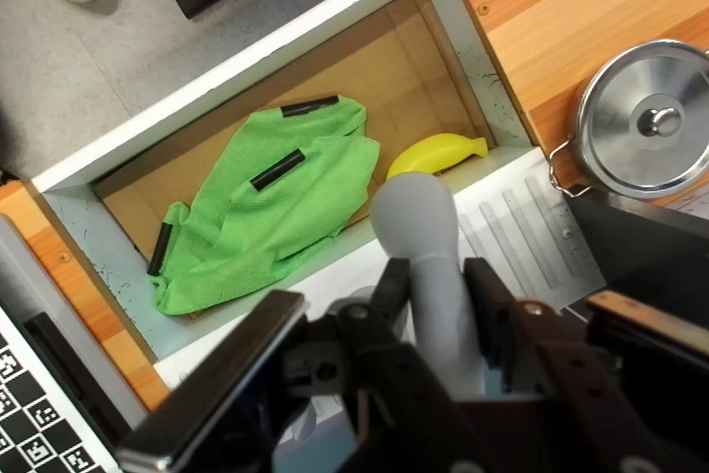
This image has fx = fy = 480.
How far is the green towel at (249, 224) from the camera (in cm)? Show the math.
True size ≈ 24.4 cm
Opposite edges: (171, 314), (357, 102)
Apparent size = √((357 - 171)² + (314 - 102)²) = 282 px
Depth = focal length × true size / apparent size = 480 × 24.4 / 282 = 41.5 cm
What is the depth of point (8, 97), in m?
0.870
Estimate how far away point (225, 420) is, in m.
0.086
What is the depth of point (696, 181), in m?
0.346
